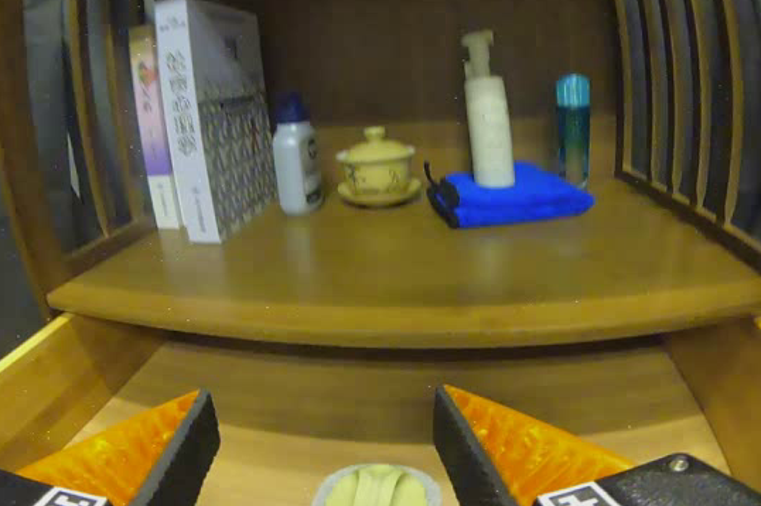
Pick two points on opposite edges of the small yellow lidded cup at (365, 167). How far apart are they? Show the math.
Physical span: about 7.5 cm
Endpoints: (337, 169), (413, 165)
Apparent span = sqrt((413 - 337)^2 + (169 - 165)^2) = 76 px
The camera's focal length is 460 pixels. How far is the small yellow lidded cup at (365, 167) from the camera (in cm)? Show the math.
Depth = focal length * physical span / apparent span = 460 * 7.5 / 76 = 45.4 cm
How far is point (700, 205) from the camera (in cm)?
29.6
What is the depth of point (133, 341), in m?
0.37
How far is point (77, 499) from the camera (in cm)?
6.4
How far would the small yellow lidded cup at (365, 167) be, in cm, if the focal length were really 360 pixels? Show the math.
Depth = focal length * physical span / apparent span = 360 * 7.5 / 76 = 35.5 cm
